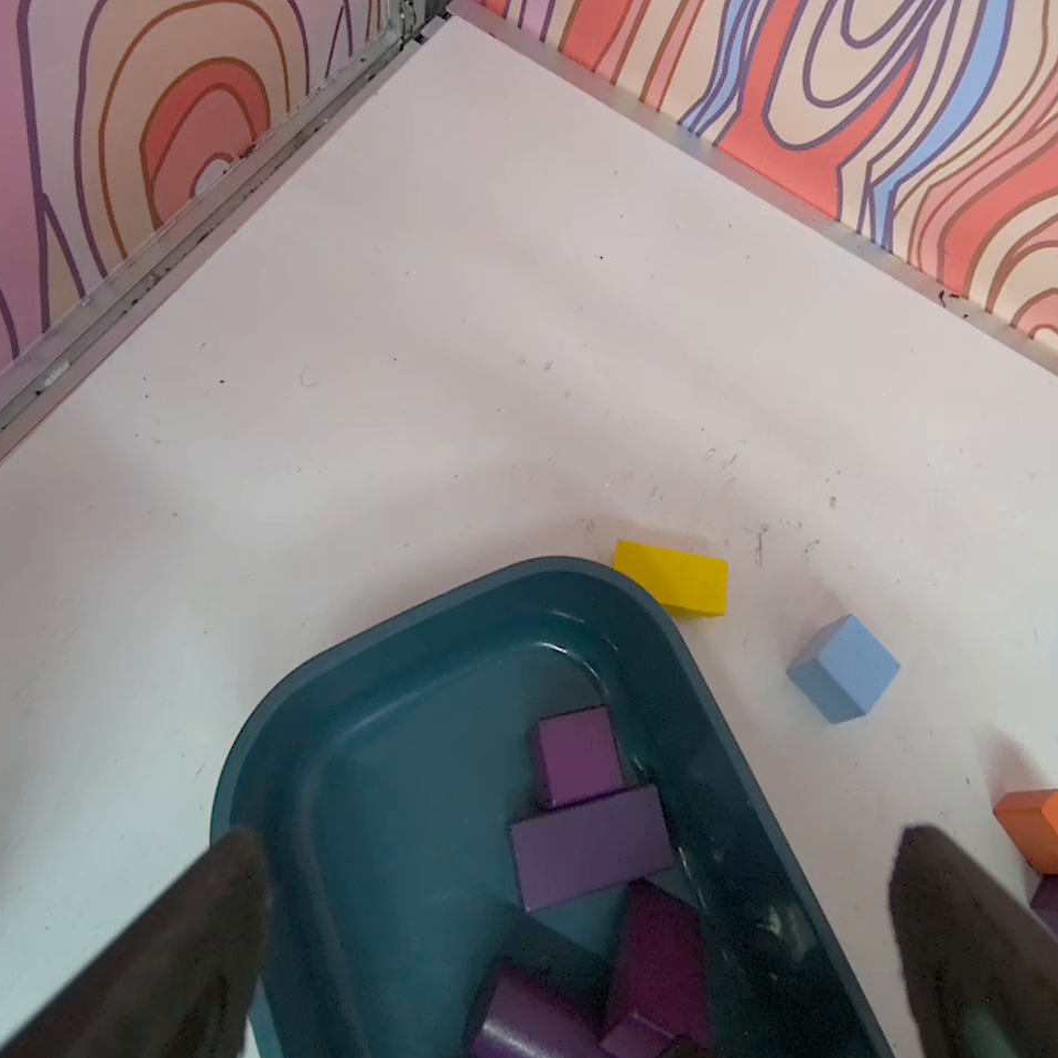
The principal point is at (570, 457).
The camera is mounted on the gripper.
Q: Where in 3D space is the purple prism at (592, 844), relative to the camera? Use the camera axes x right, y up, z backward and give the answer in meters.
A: (0.006, -0.141, -0.286)
